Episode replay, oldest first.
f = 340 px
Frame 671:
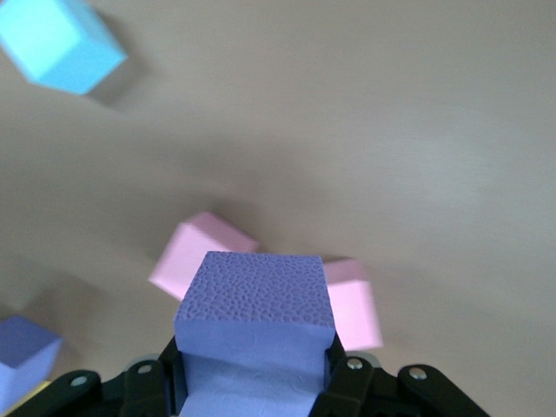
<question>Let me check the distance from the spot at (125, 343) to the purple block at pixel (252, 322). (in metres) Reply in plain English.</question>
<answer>That's roughly 0.322 m.</answer>
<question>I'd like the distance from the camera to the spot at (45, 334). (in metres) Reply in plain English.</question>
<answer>0.379 m, roughly.</answer>
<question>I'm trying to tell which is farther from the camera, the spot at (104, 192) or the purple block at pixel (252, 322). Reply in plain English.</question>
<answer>The spot at (104, 192) is the farther one.</answer>
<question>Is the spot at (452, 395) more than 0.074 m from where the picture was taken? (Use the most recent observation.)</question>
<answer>yes</answer>
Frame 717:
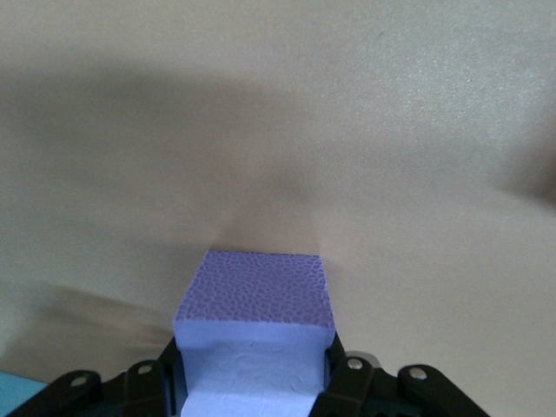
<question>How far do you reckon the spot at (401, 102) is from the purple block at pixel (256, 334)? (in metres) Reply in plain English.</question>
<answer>They're about 0.116 m apart.</answer>
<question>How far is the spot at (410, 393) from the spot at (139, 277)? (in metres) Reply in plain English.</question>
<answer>Roughly 0.143 m.</answer>
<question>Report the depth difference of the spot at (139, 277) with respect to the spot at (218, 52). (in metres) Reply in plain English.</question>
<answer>Looks like 0.037 m.</answer>
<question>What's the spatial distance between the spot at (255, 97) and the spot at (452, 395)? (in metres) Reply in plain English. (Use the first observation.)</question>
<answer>I get 0.282 m.</answer>
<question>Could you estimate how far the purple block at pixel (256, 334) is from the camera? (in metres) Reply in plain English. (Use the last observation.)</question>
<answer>0.120 m.</answer>
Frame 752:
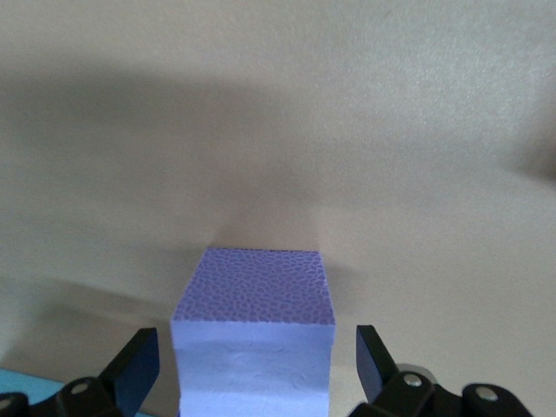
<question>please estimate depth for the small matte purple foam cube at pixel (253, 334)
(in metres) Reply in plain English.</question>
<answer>Close to 0.120 m.</answer>
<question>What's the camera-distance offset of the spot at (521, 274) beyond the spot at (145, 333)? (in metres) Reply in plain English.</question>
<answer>About 0.038 m.</answer>
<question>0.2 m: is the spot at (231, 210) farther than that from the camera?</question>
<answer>no</answer>
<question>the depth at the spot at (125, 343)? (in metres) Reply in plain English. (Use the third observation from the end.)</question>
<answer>0.374 m.</answer>
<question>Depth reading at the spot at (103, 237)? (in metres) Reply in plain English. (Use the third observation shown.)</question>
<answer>Estimated at 0.173 m.</answer>
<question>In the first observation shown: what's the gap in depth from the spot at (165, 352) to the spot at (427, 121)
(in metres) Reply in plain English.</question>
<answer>I'd say 0.177 m.</answer>
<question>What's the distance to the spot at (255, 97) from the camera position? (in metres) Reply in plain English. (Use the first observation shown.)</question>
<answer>The spot at (255, 97) sits about 0.316 m away.</answer>
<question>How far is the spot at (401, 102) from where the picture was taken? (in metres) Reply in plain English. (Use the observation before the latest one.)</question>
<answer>Its depth is about 0.150 m.</answer>
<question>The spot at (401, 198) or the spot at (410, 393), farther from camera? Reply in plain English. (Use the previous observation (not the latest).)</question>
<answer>The farther one is the spot at (401, 198).</answer>
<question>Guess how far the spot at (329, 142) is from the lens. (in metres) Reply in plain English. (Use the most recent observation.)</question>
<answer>Looks like 0.156 m.</answer>
